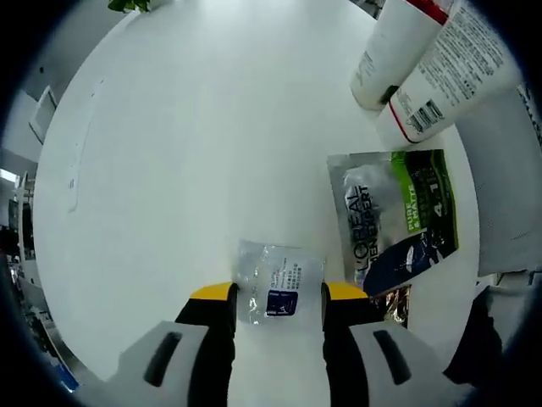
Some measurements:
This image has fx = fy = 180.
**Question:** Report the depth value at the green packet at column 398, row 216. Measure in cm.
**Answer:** 12.2 cm.

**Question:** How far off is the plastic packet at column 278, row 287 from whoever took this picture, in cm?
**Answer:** 11.9 cm.

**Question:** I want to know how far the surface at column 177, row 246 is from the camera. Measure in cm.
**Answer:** 12.5 cm.

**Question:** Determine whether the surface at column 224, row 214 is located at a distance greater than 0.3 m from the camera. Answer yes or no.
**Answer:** No.

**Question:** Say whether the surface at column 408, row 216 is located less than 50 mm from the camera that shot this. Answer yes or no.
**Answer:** No.

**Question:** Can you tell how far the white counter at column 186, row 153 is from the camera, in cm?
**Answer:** 13.5 cm.

